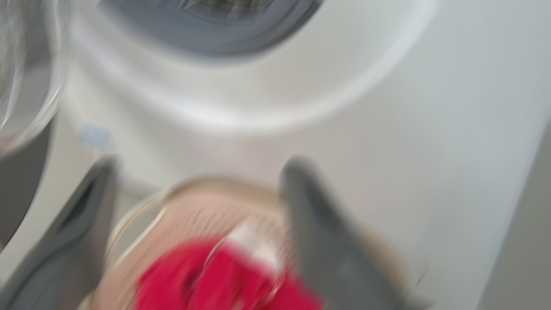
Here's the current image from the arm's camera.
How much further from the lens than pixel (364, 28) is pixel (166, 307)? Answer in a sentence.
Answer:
The distance from the camera to pixel (166, 307) minus the distance to pixel (364, 28) comes out to 84 millimeters.
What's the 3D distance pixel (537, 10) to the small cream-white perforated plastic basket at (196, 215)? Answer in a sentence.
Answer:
The distance of pixel (537, 10) from the small cream-white perforated plastic basket at (196, 215) is about 422 millimeters.
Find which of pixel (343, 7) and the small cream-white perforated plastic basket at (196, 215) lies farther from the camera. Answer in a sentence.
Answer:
For pixel (343, 7) versus the small cream-white perforated plastic basket at (196, 215), the deeper object is the small cream-white perforated plastic basket at (196, 215).
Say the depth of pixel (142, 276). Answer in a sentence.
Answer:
Relative to the camera, pixel (142, 276) sits at a depth of 509 millimeters.
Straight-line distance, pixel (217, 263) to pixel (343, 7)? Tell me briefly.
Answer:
Straight-line distance, pixel (217, 263) to pixel (343, 7): 253 millimeters.
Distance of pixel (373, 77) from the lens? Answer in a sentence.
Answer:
Along the camera's viewing axis, pixel (373, 77) is 352 millimeters out.
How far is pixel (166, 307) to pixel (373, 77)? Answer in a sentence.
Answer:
From pixel (166, 307) to pixel (373, 77) it is 303 millimeters.
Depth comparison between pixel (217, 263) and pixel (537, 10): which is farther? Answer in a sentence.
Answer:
Comparing pixel (537, 10) and pixel (217, 263), the more distant object is pixel (217, 263).
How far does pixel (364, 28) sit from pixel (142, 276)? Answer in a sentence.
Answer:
The 3D distance between pixel (142, 276) and pixel (364, 28) comes to 386 millimeters.
